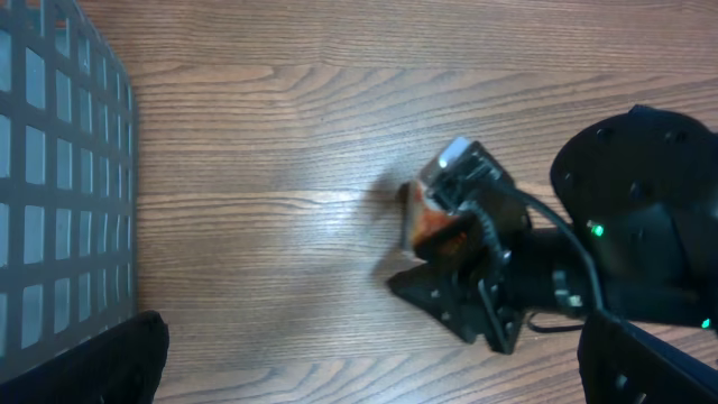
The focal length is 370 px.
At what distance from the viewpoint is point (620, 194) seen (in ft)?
0.47

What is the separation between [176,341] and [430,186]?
0.865 ft

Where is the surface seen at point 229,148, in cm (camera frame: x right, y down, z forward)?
(-12.3, -5.1, 34.0)

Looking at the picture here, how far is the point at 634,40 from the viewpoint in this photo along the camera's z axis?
0.41 metres

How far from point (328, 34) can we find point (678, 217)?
0.32 metres

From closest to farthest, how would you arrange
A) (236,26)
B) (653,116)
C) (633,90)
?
(653,116) < (236,26) < (633,90)

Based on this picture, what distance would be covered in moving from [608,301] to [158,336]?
0.700 ft

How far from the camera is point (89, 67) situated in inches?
9.12

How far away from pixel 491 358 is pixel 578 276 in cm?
19.8

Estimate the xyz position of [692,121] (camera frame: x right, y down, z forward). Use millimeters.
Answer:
(130, -32, 141)

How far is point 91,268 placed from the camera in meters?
0.23

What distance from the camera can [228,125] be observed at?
34.1 centimetres

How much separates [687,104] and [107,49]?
0.58 m

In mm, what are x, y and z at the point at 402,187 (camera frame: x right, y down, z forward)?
(41, -15, 362)

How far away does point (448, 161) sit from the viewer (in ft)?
0.76

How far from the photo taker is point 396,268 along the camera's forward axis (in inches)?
14.01

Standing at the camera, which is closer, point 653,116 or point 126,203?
point 653,116

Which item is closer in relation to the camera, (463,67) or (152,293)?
(152,293)

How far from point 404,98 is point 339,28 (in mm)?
95

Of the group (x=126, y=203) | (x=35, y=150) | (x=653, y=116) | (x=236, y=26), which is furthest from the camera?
(x=236, y=26)

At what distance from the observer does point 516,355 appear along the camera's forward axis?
0.37m

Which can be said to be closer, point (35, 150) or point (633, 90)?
point (35, 150)

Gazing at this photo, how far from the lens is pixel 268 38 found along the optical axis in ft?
1.16
